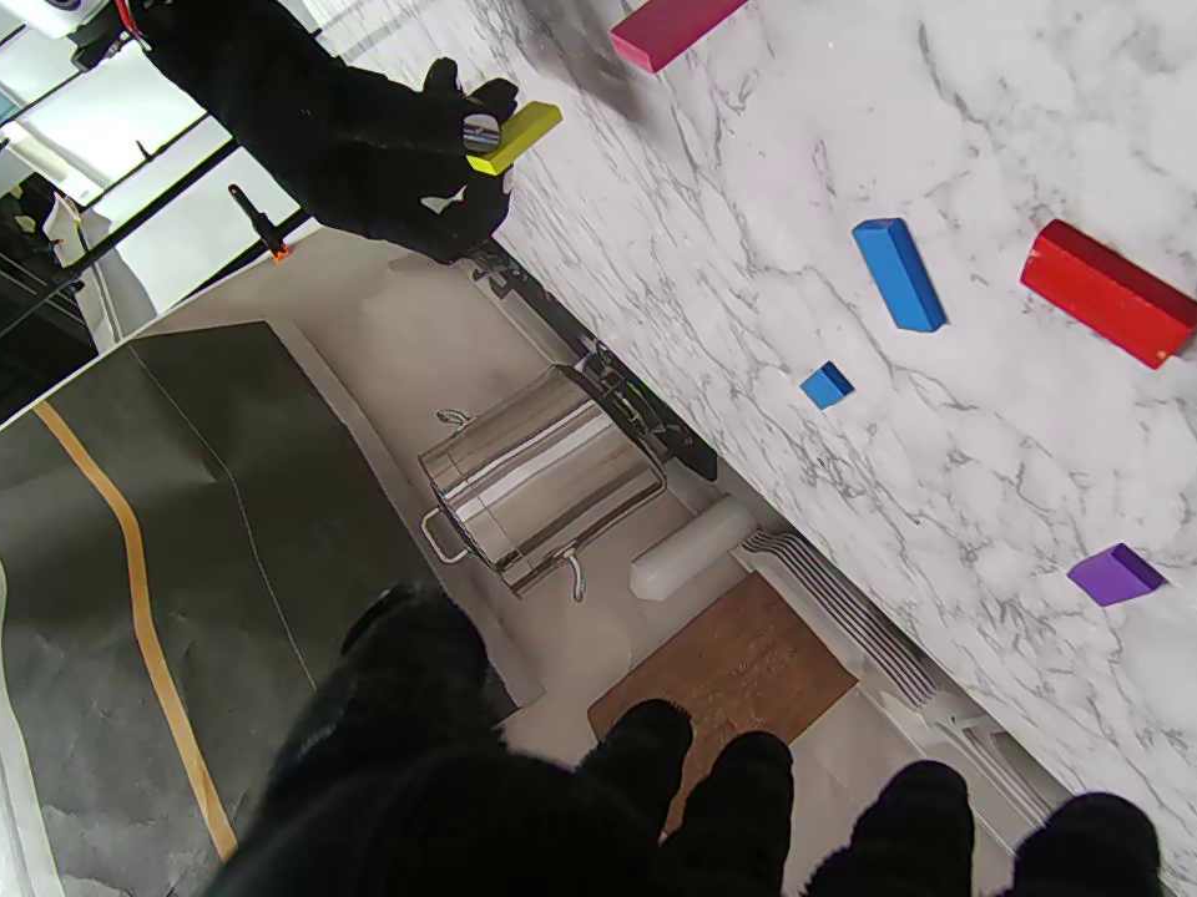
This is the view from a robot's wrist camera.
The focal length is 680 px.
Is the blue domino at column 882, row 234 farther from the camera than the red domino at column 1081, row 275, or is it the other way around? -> blue domino
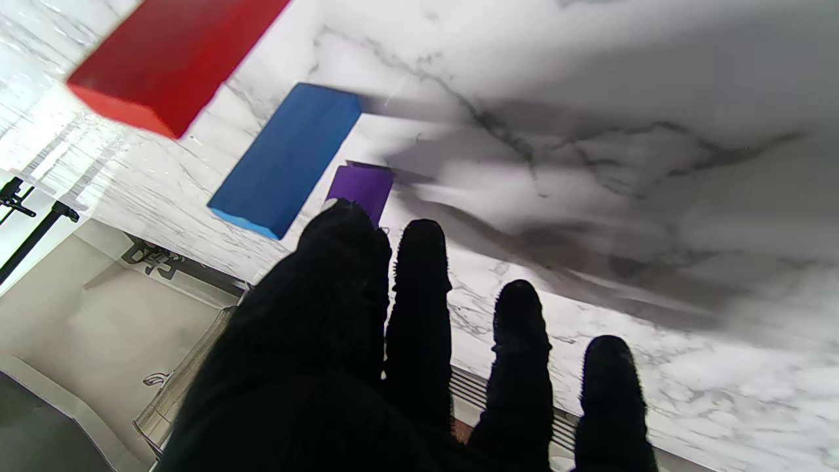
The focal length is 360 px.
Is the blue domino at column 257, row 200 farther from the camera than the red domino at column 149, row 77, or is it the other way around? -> blue domino
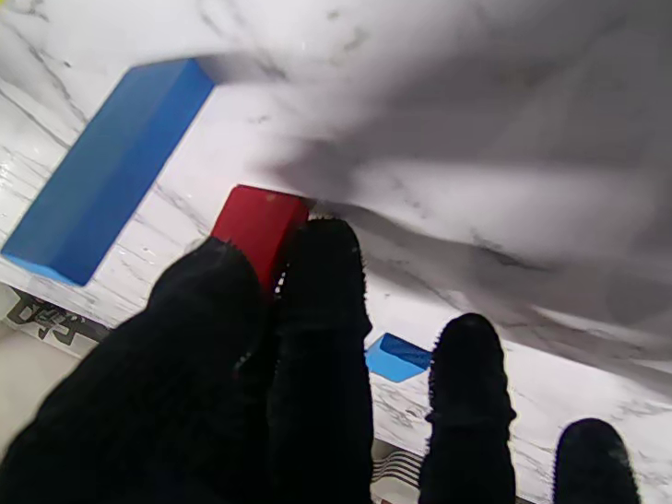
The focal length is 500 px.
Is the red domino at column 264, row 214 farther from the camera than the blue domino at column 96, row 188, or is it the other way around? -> red domino
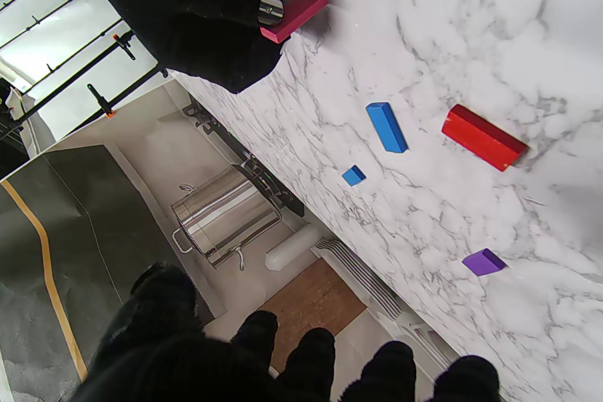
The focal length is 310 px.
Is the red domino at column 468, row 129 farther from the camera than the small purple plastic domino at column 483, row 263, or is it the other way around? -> small purple plastic domino
